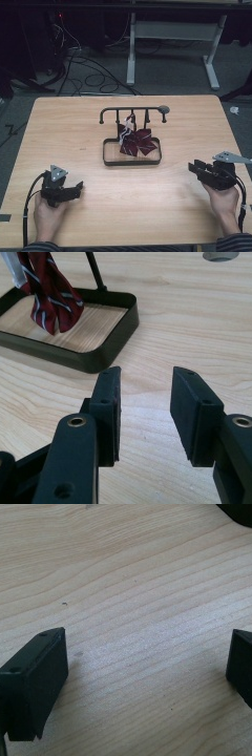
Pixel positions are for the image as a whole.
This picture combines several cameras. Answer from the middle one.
Is the cloth near (49, 294) out past 110 mm from the camera? -> Yes
Compute the depth of the tray near (113, 351) in camera coordinates. (in mm) Roughly is fine. -> Approx. 225 mm
Work out how far the point at (102, 361) is from the camera's viewpoint. (in mm) Roughly is fine. -> Approx. 218 mm
I want to know how far the tray near (113, 351) is from the point at (102, 361). (in mm) Roughly is fine. -> Approx. 16 mm
What's the range from the camera to the point at (140, 462) in mm? Roughly is fine. -> Approx. 165 mm
